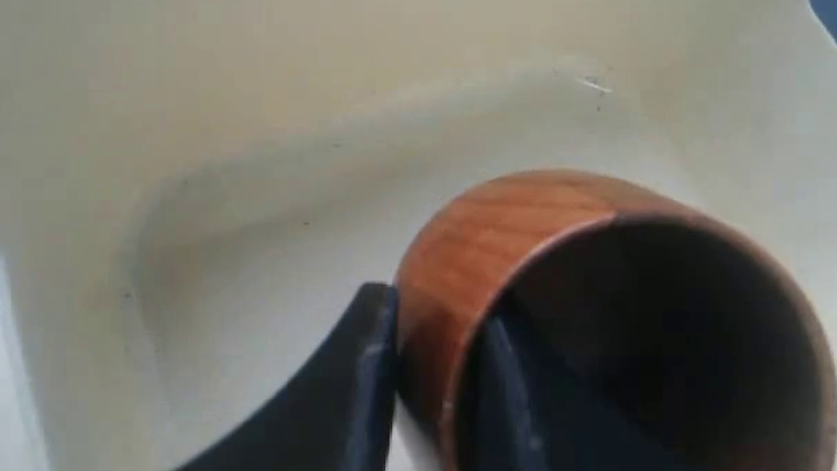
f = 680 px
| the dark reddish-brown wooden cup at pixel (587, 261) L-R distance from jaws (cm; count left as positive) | -3 |
